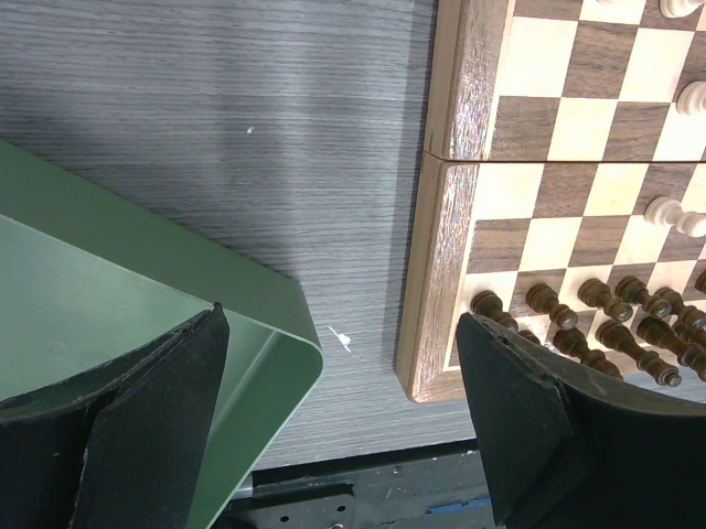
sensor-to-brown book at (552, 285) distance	can't see any brown book
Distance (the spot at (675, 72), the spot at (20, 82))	27.8cm
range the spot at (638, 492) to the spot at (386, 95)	17.8cm
